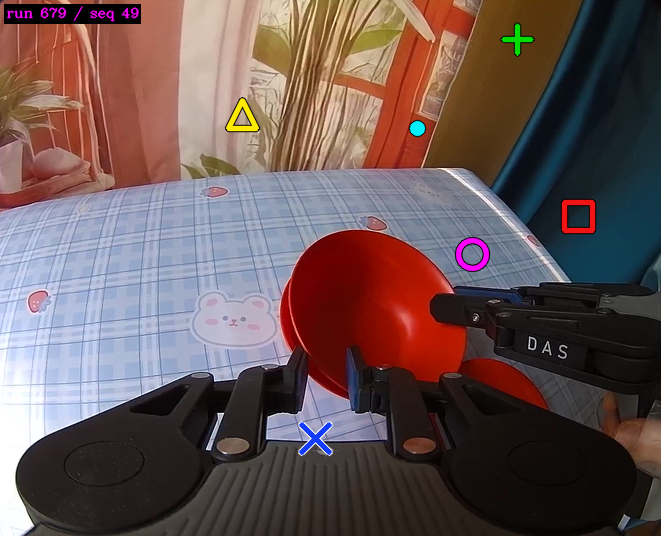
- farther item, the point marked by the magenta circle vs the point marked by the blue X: The point marked by the magenta circle
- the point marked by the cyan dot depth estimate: 0.47 metres
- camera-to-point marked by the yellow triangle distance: 0.40 metres
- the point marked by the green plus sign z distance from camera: 0.41 metres
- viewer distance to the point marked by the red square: 0.39 metres
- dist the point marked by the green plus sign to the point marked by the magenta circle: 0.46 metres
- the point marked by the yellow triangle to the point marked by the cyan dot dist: 0.27 metres
